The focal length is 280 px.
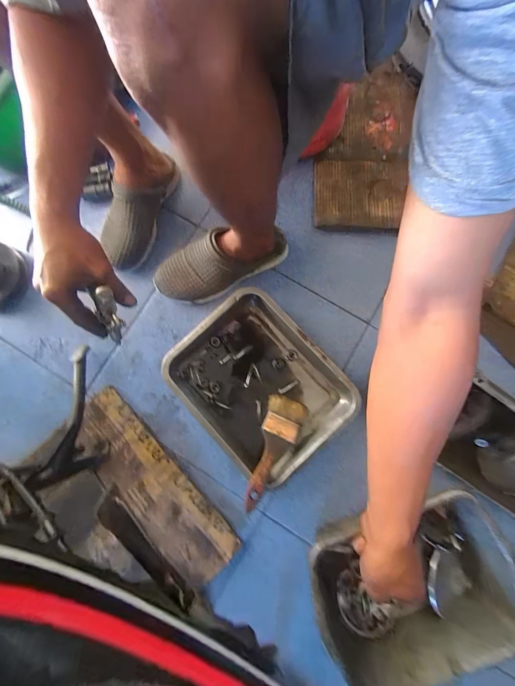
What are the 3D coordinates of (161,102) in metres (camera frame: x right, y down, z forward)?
(-0.060, -0.151, 0.167)

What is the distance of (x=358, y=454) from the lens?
52.2cm

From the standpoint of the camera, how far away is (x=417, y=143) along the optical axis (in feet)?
0.567

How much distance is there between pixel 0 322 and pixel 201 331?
1.340ft

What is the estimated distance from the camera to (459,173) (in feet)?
0.526

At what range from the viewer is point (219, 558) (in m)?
0.500

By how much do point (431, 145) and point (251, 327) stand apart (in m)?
0.408

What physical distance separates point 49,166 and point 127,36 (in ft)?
0.648

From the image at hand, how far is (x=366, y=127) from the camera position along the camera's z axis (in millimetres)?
607

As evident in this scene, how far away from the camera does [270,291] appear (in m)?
0.565

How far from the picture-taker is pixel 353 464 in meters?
0.522

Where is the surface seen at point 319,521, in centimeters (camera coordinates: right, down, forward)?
(10.9, 31.3, 51.8)

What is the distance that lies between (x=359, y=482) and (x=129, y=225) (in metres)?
0.629

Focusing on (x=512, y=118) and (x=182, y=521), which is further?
(x=182, y=521)

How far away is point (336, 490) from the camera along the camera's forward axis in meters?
0.520

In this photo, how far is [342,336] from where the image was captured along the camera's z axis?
0.565 metres

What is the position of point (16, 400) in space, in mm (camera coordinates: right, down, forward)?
(-459, 107, 543)

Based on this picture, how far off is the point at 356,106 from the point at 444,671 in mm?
1011

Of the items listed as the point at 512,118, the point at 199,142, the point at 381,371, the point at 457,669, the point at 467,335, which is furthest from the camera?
the point at 457,669

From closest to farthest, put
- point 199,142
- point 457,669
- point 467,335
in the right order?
point 199,142
point 467,335
point 457,669

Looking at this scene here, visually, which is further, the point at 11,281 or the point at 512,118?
the point at 11,281

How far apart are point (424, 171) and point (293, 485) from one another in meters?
0.518

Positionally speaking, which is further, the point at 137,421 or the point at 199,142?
the point at 137,421
